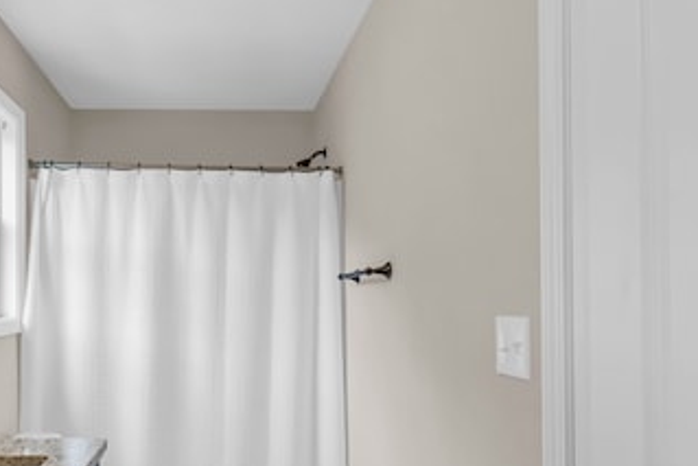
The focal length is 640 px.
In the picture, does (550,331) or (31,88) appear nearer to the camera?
(550,331)

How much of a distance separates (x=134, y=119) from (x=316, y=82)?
42.9 inches

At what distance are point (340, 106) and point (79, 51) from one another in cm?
120

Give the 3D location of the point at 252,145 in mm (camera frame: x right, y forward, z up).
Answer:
(-576, 3717, 498)

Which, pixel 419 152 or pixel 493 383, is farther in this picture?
pixel 419 152

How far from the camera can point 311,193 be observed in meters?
3.04

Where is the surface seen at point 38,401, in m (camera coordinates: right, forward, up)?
(-1.36, 2.54, -0.74)

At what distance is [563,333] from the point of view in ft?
3.72

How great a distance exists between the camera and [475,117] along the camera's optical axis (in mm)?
1563

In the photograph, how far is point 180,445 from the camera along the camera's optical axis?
2.78 meters

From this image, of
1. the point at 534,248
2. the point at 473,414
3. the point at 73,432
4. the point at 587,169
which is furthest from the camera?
the point at 73,432

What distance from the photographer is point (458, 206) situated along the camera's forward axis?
5.44 ft

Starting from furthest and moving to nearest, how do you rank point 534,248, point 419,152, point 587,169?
point 419,152 > point 534,248 > point 587,169

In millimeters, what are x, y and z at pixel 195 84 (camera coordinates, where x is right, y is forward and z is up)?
(-789, 3226, 747)

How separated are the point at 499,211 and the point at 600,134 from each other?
1.53 feet

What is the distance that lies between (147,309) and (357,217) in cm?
104

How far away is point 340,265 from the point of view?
9.91 ft

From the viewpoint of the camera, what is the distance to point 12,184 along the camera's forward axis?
2.50 metres

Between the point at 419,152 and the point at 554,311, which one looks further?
the point at 419,152

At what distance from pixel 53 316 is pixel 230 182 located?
103cm

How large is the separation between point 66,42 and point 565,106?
7.27 ft

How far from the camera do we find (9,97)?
2.42m

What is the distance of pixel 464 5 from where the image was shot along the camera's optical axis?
1648 mm
